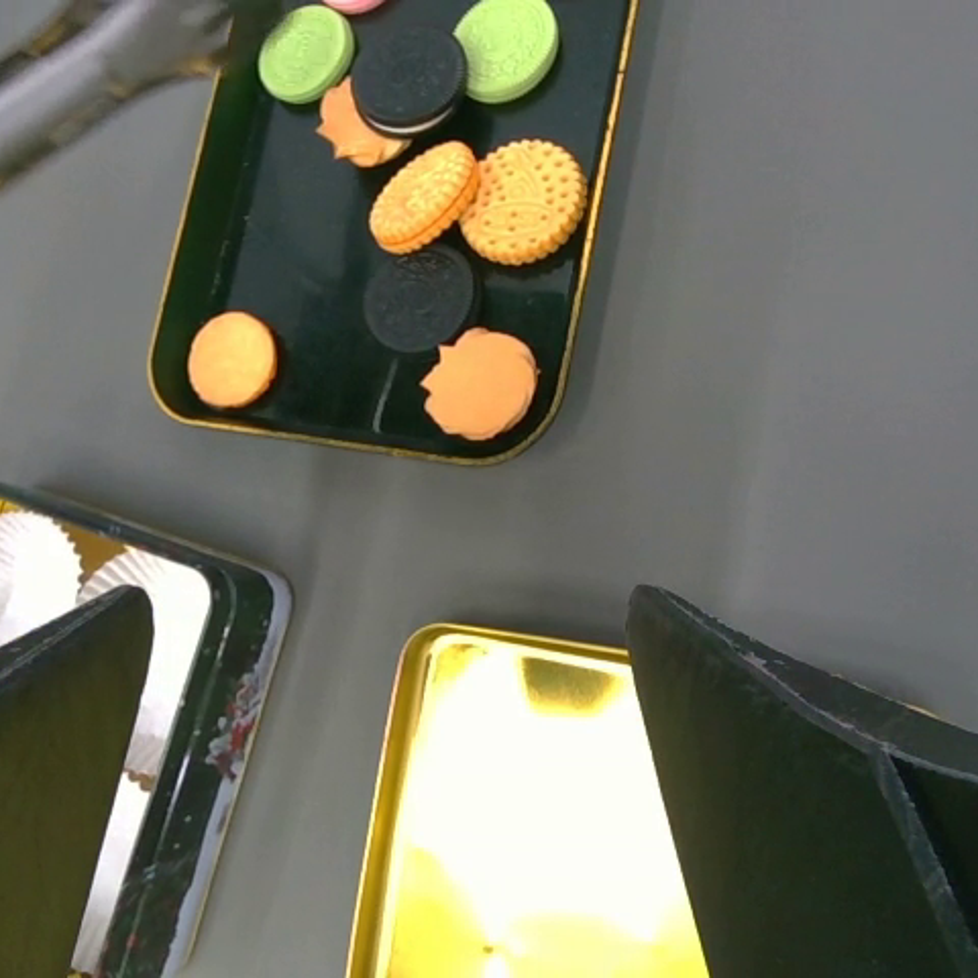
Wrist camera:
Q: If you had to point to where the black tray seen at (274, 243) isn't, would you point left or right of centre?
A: right
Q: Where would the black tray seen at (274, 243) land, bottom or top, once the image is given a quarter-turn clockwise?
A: top
